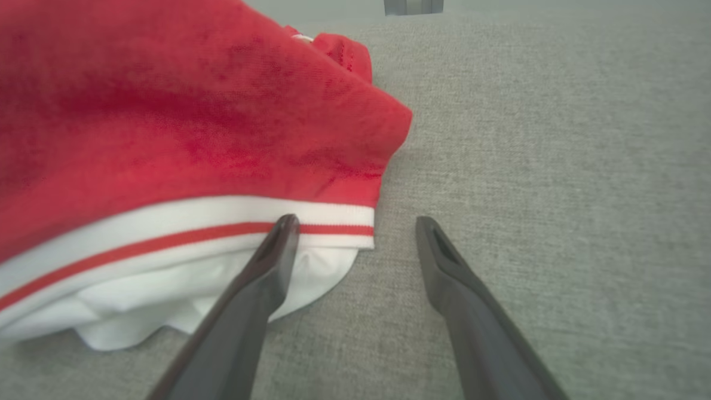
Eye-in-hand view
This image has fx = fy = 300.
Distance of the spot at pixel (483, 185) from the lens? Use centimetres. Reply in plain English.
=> The spot at pixel (483, 185) has a depth from the camera of 11.5 centimetres.
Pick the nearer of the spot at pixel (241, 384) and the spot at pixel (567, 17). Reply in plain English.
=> In this photo, of the spot at pixel (241, 384) and the spot at pixel (567, 17), the one closer to the camera is the spot at pixel (241, 384).
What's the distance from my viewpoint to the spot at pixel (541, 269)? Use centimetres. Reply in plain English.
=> The z-distance from the camera to the spot at pixel (541, 269) is 9.4 centimetres.
